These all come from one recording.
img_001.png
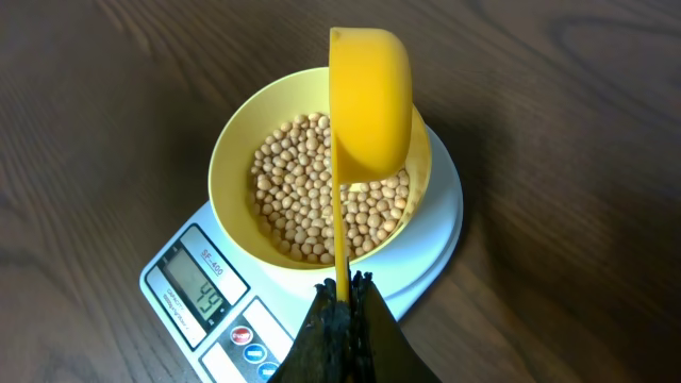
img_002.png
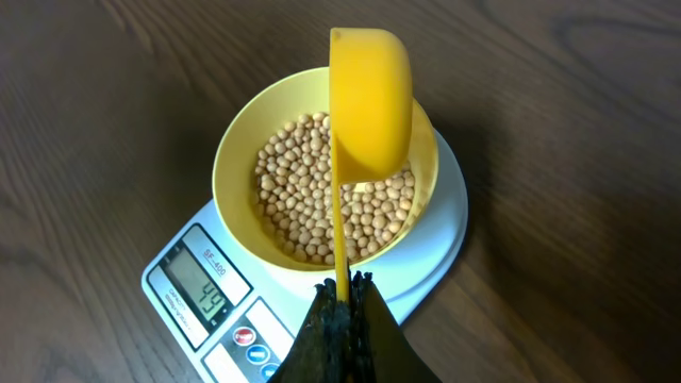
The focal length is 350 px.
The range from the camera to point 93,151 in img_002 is 31.6 centimeters.
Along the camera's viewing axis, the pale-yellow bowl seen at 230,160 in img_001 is 20.0 centimeters out.
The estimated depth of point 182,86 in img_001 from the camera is 33.1 centimeters.
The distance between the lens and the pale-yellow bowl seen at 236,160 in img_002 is 20.0 centimeters.
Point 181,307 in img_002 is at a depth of 23.0 centimeters.
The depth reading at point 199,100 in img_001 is 32.1 centimeters.
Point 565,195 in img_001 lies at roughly 23.3 centimeters from the camera.
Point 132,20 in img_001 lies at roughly 38.3 centimeters from the camera.
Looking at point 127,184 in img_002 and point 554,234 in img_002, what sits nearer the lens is point 554,234 in img_002.
